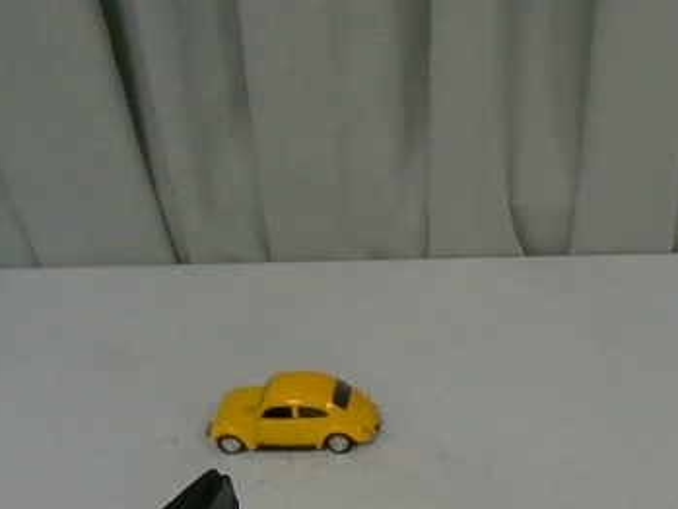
**Teleop here, how wide is the toy at 305,408 so I can set the jaws? In cm, please.**
around 4.6 centimeters

**I'd like the distance from the camera to the toy at 305,408. In cm, please.**
around 46.1 centimeters

**What's the real length of the toy at 305,408, longest dimension? In cm, please.**
around 9.7 centimeters

